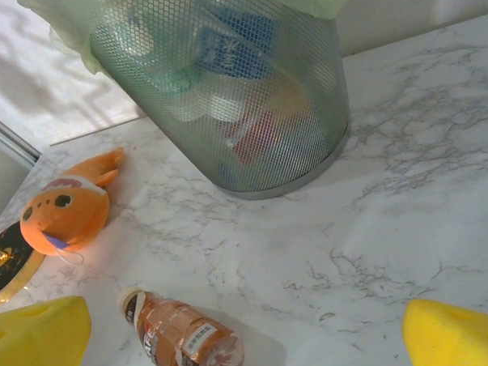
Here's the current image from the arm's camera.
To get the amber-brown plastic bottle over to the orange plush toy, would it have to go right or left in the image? Left
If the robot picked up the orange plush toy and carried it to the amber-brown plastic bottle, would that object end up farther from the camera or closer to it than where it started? Closer
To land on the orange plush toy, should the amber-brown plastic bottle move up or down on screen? Up
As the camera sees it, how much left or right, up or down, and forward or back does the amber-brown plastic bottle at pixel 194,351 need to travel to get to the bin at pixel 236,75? 3.2 centimetres right, 21.5 centimetres up, 1.0 centimetres forward
